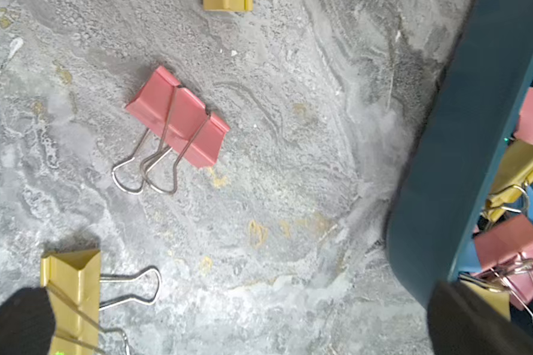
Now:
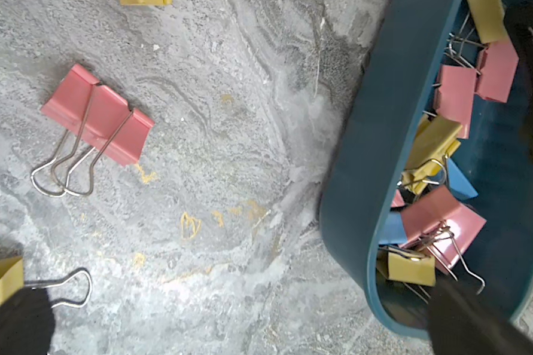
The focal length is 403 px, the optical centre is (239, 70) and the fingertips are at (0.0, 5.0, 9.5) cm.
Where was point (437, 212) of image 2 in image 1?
[514, 242]
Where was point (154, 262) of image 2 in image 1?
[220, 266]
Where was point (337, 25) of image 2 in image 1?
[412, 38]
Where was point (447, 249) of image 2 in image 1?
[523, 283]
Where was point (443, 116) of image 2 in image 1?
[523, 140]
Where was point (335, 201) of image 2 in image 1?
[405, 221]
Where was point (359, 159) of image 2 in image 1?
[434, 179]
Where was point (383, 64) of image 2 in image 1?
[462, 81]
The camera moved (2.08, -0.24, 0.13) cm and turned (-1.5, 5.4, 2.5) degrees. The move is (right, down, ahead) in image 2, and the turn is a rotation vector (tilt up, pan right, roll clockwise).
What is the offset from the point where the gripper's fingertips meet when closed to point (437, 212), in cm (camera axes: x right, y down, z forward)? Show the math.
Match in image 1: (514, 242)
Lens distortion: small
Without the rotation = (514, 242) rotated by (1.5, -5.4, -2.5) degrees = (466, 210)
Parallax in x = 466 − 437 = 29 px
Pixels from centre = 466 − 239 = 227 px
Depth = (focal length × move right − pixels from centre × move ahead) / parallax = (403 × 2.08 − 227 × 0.13) / 29 = (838.24 − 29.51) / 29 = 808.73 / 29 = 27.9 cm
Right of the camera ≈ 13.7 cm
Down from the camera ≈ 9.2 cm
Offset = (right, down, depth) − fingertips = (13.7, 9.2, 27.9) − (0.0, 5.0, 9.5) = (13.7, 4.2, 18.4) cm
If I closed now, would that point be between the fingertips? no
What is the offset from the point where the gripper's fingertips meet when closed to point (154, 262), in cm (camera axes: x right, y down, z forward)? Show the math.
Match in image 1: (220, 266)
Lens distortion: small
Without the rotation = (220, 266) rotated by (1.5, -5.4, -2.5) degrees = (190, 256)
Parallax in x = 190 − 154 = 36 px
Pixels from centre = 190 − 239 = -49 px
Depth = (focal length × move right − pixels from centre × move ahead) / parallax = (403 × 2.08 − (-49) × 0.13) / 36 = (838.24 − (-6.37)) / 36 = 844.61 / 36 = 23.5 cm
Right of the camera ≈ -5.0 cm
Down from the camera ≈ 10.4 cm
Offset = (right, down, depth) − fingertips = (-5.0, 10.4, 23.5) − (0.0, 5.0, 9.5) = (-5.0, 5.4, 14.0) cm
If I closed now, would that point be between the fingertips? no
